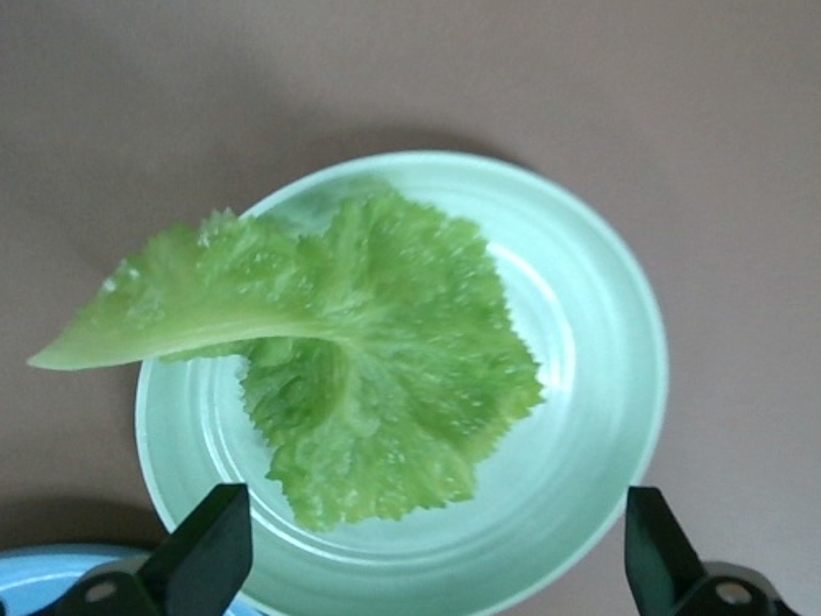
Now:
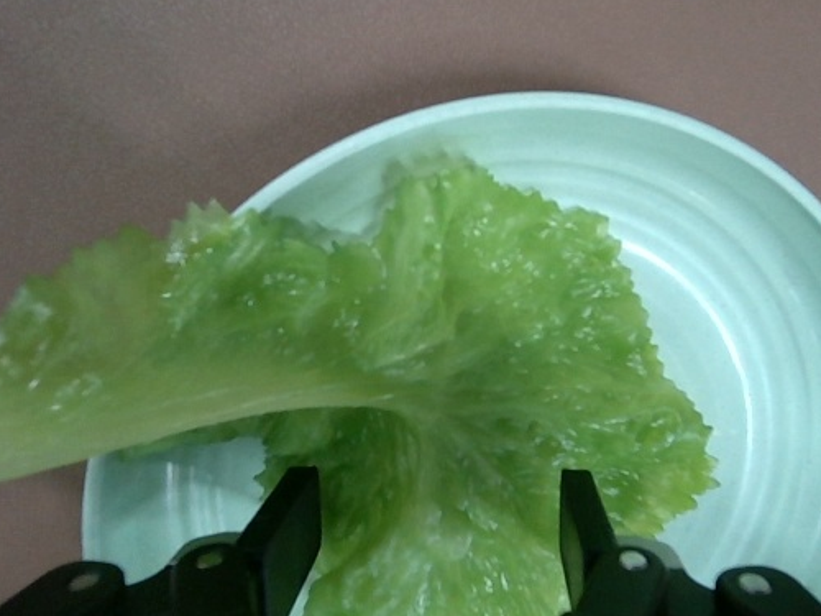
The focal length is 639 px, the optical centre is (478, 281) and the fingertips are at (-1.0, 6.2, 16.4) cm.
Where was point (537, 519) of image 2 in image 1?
[424, 417]
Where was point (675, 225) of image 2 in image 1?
[525, 233]
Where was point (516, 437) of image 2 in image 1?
[411, 363]
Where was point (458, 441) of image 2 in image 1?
[374, 362]
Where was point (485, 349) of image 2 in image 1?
[393, 306]
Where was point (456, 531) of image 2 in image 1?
[369, 417]
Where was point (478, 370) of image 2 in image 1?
[388, 319]
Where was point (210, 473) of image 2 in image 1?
[212, 378]
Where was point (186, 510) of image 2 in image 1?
[195, 401]
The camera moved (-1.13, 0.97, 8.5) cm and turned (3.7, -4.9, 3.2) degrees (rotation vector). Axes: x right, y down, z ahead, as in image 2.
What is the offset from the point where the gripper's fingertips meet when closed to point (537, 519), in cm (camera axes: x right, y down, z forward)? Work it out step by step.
In image 1: (424, 417)
Lens distortion: small
Corrected for the turn = (424, 417) rotated by (-3.7, 4.9, -3.2) degrees = (487, 462)
Shift in y = 462 - 519 = -57 px
Pixels from centre = 462 - 281 = 181 px
Depth = (focal length * move down - pixels from centre * move ahead) / shift = (639 * 0.97 - 181 * 8.5) / (-57) = (619.83 - 1538.5) / (-57) = -918.67 / (-57) = 16.1 cm
Right of the camera = (x - centre x) * depth / focal length = (537 - 478) * 16.1 / 639 = 1.5 cm
Down from the camera = (y - centre y) * depth / focal length = (519 - 281) * 16.1 / 639 = 6.0 cm
From the fingertips = (right, down, depth) - fingertips = (1.5, 6.0, 16.1) - (-1.0, 6.2, 16.4) = (2.5, -0.2, -0.3) cm
Would the fingertips close on that exact spot? maybe
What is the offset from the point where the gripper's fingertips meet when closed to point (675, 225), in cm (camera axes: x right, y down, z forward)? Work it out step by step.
In image 1: (525, 233)
Lens distortion: small
Corrected for the turn = (525, 233) rotated by (-3.7, 4.9, -3.2) degrees = (579, 270)
Shift in x = 579 - 675 = -96 px
Pixels from centre = 579 - 478 = 101 px
Depth = (focal length * move right - pixels from centre * move ahead) / shift = (639 * (-1.13) - 101 * 8.5) / (-96) = (-722.07 - 858.5) / (-96) = -1580.57 / (-96) = 16.5 cm
Right of the camera = (x - centre x) * depth / focal length = (675 - 478) * 16.5 / 639 = 5.1 cm
Down from the camera = (y - centre y) * depth / focal length = (225 - 281) * 16.5 / 639 = -1.4 cm
From the fingertips = (right, down, depth) - fingertips = (5.1, -1.4, 16.5) - (-1.0, 6.2, 16.4) = (6.1, -7.6, 0.1) cm
Would the fingertips close on that exact spot? no
